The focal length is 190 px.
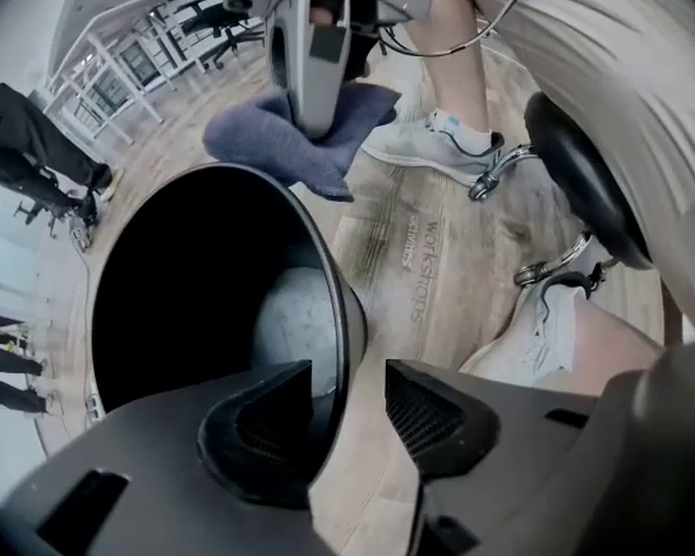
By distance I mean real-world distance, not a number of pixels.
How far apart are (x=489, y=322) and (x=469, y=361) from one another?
7.7 cm

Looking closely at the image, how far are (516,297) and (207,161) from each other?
2.895 ft

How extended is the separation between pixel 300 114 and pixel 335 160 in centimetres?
3.8

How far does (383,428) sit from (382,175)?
1.568 feet

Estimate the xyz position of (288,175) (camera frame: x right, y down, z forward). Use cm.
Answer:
(-3.9, -6.6, 11.2)

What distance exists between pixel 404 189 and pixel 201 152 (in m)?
0.69

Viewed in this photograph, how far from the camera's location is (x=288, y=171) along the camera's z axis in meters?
0.11

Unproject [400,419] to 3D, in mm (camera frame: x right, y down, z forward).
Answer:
(26, 71, 83)

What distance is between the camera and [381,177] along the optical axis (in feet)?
1.24

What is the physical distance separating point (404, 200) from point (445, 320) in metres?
0.24

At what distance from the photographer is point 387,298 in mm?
318

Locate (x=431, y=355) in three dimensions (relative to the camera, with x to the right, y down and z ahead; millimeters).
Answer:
(134, 127, 287)

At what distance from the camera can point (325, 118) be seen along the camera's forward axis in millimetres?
103

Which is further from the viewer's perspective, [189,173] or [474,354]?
[474,354]

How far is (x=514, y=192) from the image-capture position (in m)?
0.34

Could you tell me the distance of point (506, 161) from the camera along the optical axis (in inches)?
10.00

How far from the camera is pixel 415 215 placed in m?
0.35

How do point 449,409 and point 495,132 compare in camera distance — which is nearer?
point 449,409

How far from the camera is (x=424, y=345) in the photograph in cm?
29.3

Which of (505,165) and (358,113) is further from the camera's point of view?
(505,165)

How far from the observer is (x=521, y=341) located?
201 mm

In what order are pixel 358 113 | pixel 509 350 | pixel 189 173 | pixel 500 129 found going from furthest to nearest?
pixel 500 129
pixel 509 350
pixel 358 113
pixel 189 173

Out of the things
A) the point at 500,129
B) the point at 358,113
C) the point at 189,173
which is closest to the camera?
the point at 189,173
